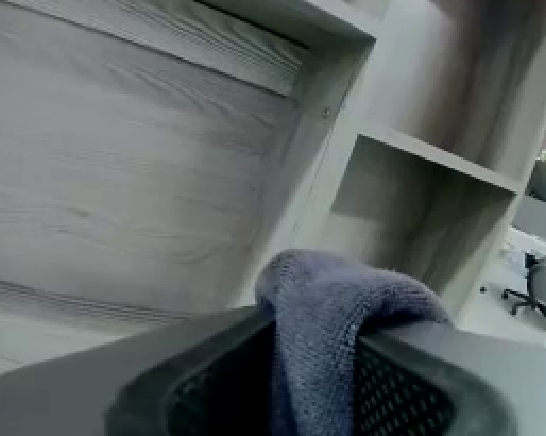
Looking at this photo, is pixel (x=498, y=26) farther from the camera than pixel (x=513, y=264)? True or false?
False.
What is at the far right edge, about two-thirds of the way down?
An office chair.
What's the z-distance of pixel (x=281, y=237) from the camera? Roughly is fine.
Roughly 0.26 m.
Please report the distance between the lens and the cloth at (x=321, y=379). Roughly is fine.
Roughly 0.09 m.
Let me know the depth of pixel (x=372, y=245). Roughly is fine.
Roughly 0.43 m.
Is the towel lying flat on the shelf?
No, it's held in the gripper.
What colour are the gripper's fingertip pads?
The gripper's fingertip pads are black.
